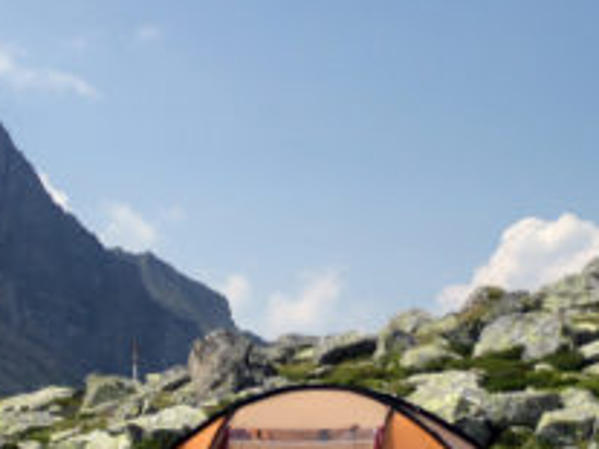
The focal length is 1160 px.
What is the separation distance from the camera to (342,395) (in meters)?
23.8

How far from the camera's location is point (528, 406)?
2143 inches

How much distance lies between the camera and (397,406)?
23.4 meters

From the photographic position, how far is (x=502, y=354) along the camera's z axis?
76.9 metres

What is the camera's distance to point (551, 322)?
2983 inches
